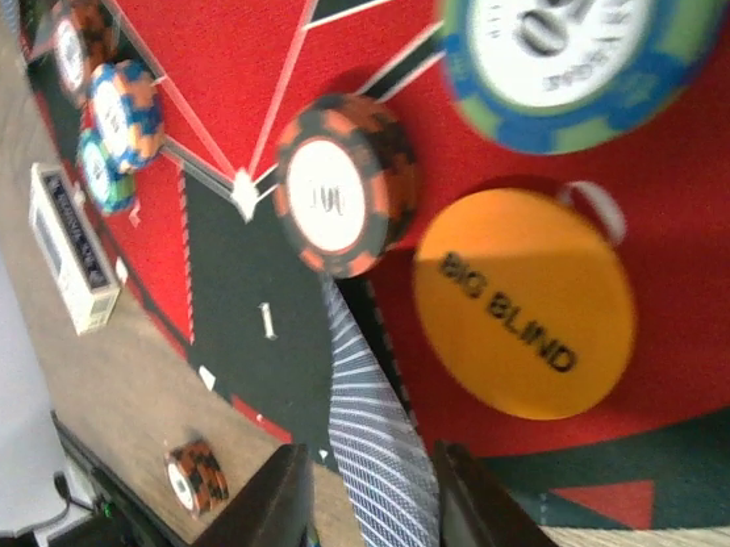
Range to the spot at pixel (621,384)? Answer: Approx. 0.095 m
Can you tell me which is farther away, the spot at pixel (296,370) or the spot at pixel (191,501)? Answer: The spot at pixel (191,501)
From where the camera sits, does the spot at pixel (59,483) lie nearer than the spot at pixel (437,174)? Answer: No
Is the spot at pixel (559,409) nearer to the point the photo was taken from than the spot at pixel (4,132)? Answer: Yes
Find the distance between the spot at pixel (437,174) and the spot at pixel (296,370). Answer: Approx. 0.096 m
